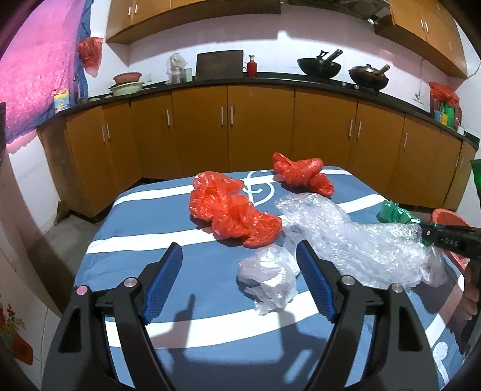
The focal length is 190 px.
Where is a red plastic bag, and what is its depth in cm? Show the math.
Pixel: (303, 173)
Edge pixels: (299, 187), (307, 159)
Size in the image = sqrt((307 - 299)^2 + (187 - 159)^2) = 29 px
True size: about 5.3 cm
Distance from the camera = focal length * true size / size in the image = 190 * 5.3 / 29 = 34.7 cm
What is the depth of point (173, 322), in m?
0.138
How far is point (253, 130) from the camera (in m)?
1.045
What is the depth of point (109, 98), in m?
0.873
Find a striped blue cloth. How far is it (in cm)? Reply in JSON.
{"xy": [209, 338], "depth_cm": 12.7}
